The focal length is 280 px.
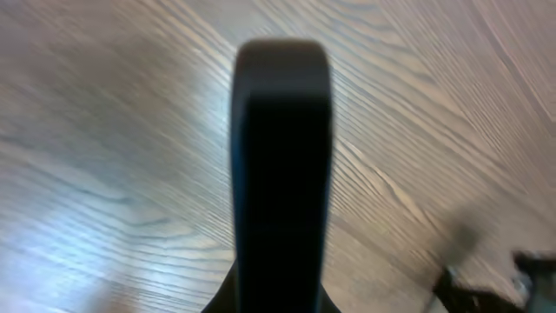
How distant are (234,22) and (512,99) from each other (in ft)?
1.21

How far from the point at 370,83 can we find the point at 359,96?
1.9 centimetres

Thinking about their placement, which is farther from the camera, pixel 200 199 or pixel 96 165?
pixel 200 199

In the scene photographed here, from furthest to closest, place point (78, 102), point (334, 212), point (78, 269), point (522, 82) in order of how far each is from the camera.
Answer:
1. point (522, 82)
2. point (334, 212)
3. point (78, 269)
4. point (78, 102)

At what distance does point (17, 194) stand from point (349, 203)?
1.009 ft

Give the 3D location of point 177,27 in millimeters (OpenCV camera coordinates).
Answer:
(-83, -107, 231)

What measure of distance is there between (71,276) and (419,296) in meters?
0.42

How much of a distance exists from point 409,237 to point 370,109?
18.3 centimetres

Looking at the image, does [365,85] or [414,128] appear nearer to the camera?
[365,85]

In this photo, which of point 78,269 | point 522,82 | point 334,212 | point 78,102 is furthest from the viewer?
point 522,82

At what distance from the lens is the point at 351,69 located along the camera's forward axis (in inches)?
11.29

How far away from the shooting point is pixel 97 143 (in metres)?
0.23

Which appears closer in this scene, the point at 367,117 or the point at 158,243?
the point at 158,243

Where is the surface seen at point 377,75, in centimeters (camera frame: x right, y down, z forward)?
(10.4, -8.7, 29.7)

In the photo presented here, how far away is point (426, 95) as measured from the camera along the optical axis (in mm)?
323

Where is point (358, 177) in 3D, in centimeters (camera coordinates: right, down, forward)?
(9.0, 2.3, 32.0)

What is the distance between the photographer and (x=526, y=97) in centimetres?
37.4

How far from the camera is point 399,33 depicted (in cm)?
29.4

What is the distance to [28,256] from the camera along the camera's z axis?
0.23 metres

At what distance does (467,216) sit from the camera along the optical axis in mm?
391

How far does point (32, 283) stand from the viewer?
9.49 inches

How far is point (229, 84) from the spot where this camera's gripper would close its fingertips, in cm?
18.5

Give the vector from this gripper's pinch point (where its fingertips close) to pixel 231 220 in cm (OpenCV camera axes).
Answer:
(-4.7, 3.0, 18.9)

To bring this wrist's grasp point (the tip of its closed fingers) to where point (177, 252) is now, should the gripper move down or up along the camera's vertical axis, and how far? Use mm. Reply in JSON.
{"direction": "down", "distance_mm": 59}

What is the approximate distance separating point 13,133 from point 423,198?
419 mm

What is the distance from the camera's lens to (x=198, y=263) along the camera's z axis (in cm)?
28.4

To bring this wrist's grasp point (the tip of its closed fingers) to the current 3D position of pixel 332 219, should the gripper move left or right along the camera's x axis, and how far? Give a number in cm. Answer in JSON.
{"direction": "right", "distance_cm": 6.2}
